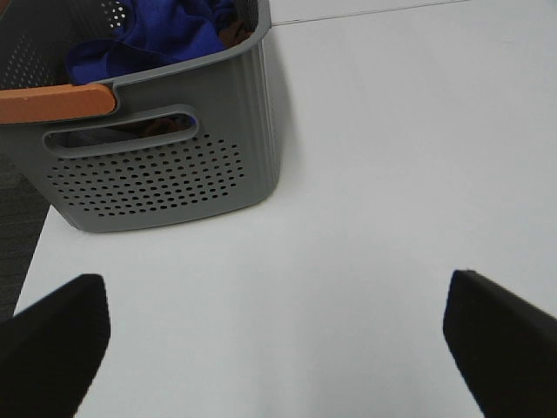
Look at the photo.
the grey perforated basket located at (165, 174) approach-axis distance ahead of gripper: 26.7 centimetres
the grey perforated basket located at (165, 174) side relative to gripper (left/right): left
